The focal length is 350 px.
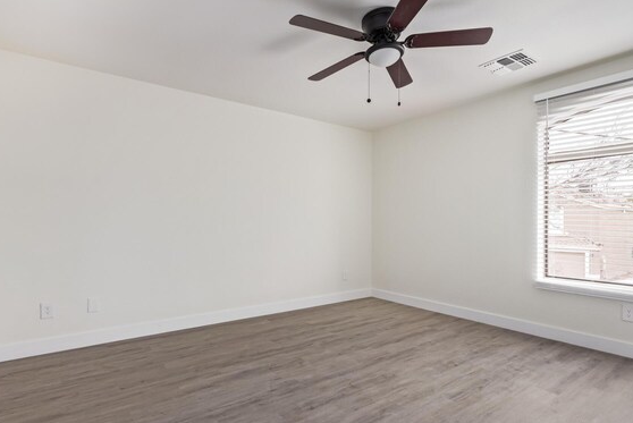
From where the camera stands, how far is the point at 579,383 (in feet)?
7.75

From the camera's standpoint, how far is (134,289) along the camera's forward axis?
3283mm

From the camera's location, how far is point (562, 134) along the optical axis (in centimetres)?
331

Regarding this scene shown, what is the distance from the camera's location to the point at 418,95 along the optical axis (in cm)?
374

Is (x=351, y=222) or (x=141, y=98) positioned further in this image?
(x=351, y=222)

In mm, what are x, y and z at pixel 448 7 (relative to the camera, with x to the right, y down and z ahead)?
(834, -1286, 2233)

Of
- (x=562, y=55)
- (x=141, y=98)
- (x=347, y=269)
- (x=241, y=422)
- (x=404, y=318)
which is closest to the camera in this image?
(x=241, y=422)

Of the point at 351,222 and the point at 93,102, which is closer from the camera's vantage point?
the point at 93,102

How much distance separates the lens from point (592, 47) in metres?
2.74

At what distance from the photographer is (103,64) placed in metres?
2.99

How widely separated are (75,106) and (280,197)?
2.23 meters

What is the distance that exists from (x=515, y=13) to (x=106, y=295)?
392cm

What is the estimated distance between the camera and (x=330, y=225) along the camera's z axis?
478 cm

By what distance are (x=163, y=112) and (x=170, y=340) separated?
2.23 meters

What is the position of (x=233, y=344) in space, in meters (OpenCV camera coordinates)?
(-0.76, 1.21, 3.11)

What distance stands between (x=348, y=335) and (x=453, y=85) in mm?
2671

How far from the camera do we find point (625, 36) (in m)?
2.61

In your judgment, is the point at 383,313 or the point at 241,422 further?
the point at 383,313

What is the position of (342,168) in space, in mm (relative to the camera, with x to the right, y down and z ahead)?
(361, -604, 4927)

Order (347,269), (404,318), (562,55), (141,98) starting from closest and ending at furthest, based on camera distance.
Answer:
(562,55), (141,98), (404,318), (347,269)

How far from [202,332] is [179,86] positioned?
2.48 m

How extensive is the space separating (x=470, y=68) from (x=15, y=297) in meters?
4.27

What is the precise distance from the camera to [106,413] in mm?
1960
